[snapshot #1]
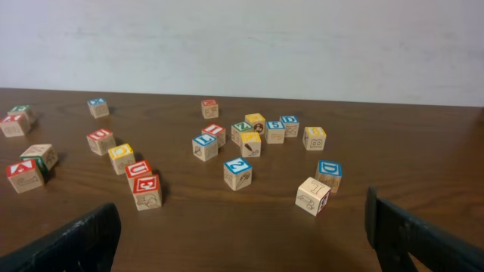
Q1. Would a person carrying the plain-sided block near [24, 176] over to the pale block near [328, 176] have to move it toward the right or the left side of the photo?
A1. right

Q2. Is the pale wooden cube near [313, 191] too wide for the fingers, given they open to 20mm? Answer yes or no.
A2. Yes.

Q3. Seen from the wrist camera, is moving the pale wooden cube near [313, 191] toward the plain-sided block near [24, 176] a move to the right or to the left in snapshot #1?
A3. left

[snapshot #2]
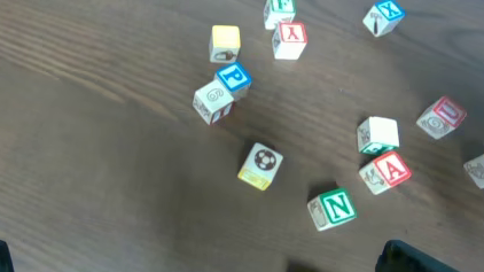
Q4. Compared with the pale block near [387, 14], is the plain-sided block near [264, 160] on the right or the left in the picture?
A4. left

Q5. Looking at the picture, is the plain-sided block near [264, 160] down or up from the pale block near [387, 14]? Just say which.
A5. down

